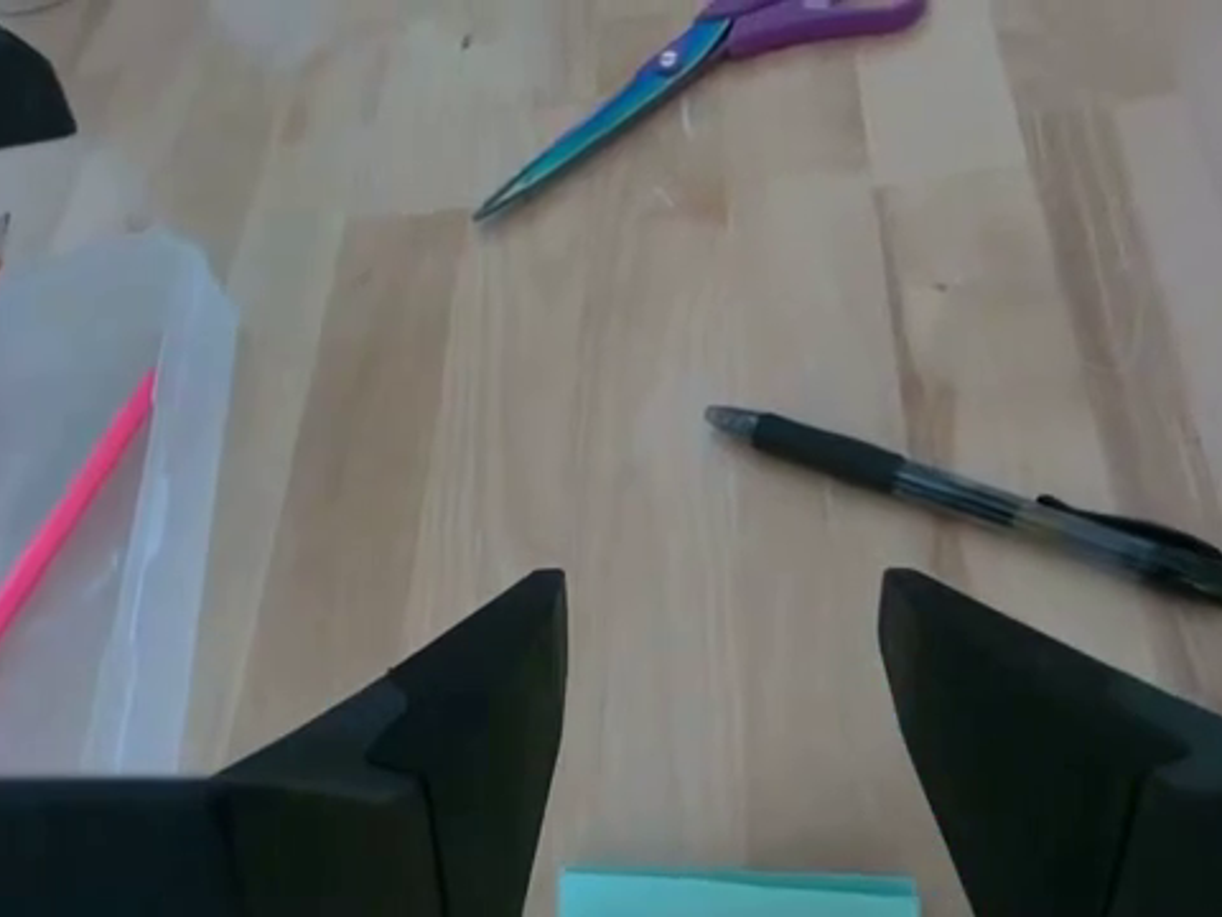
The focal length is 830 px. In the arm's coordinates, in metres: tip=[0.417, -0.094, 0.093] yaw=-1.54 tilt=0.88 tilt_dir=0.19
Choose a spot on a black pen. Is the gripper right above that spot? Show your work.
Black pen: at (1131, 546)
Going straight down, the gripper lands at: (774, 749)
Gap right in the picture ≈ 0.084 m
Gap up in the picture ≈ 0.039 m
Picture right, in the arm's axes = (cos(yaw), sin(yaw)) = (cos(-1.54), sin(-1.54)) = (0.031, -1.000)
Picture up, in the arm's axes = (-sin(yaw), cos(yaw)) = (1.000, 0.031)
Move = gap right × picture right + gap up × picture up = 0.084 × (0.031, -1.000) + 0.039 × (1.000, 0.031) = (0.042, -0.083) m
New position = tip + move = (0.417, -0.094) + (0.042, -0.083) = (0.459, -0.177) m
Length of the move = √(0.042² + (-0.083)²) = 0.093 m
Lined up (within 0.02 m)? 0.093 ≥ 0.02, so no
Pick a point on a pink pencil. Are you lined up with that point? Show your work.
Pink pencil: at (95, 472)
Going straight down, the gripper lands at: (774, 749)
Gap right in the picture ≈ -0.214 m
Gap up in the picture ≈ 0.093 m
Picture right, in the arm's axes = (cos(yaw), sin(yaw)) = (cos(-1.54), sin(-1.54)) = (0.031, -1.000)
Picture up, in the arm's axes = (-sin(yaw), cos(yaw)) = (1.000, 0.031)
Move = gap right × picture right + gap up × picture up = -0.214 × (0.031, -1.000) + 0.093 × (1.000, 0.031) = (0.086, 0.217) m
New position = tip + move = (0.417, -0.094) + (0.086, 0.217) = (0.503, 0.123) m
Length of the move = √(0.086² + 0.217²) = 0.233 m
Lined up (within 0.02 m)? 0.233 ≥ 0.02, so no
